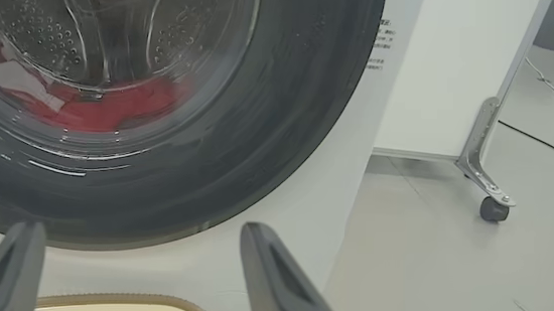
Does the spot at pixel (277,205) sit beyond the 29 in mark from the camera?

no

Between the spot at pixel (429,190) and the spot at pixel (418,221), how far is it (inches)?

6.9

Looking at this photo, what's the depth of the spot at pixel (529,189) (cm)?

146.2

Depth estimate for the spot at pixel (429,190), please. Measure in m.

1.324

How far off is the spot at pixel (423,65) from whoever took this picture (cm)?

120.1

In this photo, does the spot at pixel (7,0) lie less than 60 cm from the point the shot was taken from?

yes

